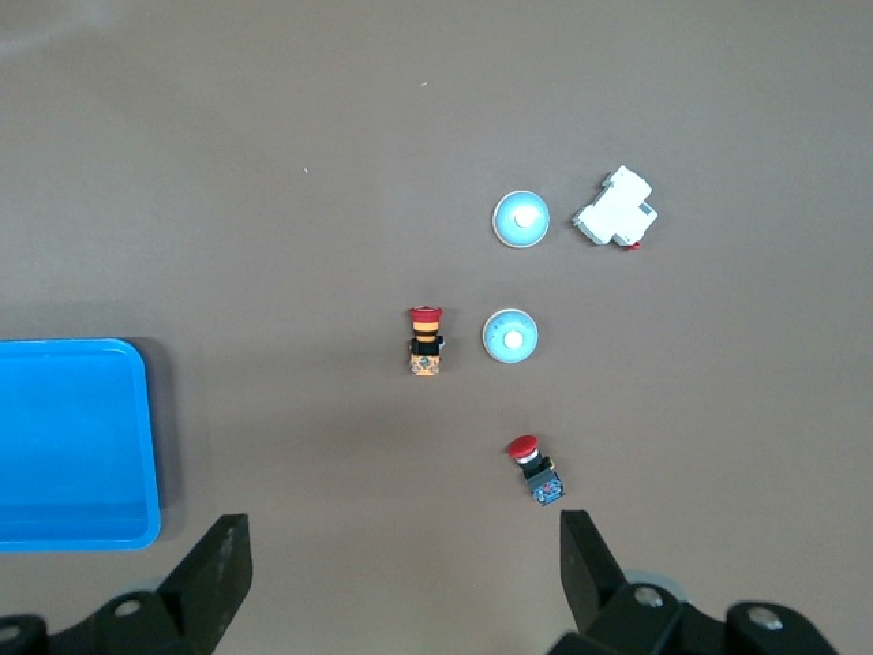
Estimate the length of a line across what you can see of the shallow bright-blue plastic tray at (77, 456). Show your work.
Real size ≈ 26.0 cm
Edge pixels: (79, 340), (79, 549)
Size in pixels = 549 − 340 = 209 px
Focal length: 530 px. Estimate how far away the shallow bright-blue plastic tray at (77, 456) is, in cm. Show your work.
Distance from the camera = focal length × real size / size in pixels = 530 × 26.0 / 209 = 65.9 cm
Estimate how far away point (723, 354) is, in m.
0.622
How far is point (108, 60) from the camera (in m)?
0.599
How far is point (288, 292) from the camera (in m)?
0.628
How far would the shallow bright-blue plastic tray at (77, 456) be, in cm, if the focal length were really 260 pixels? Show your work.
Distance from the camera = focal length × real size / size in pixels = 260 × 26.0 / 209 = 32.3 cm
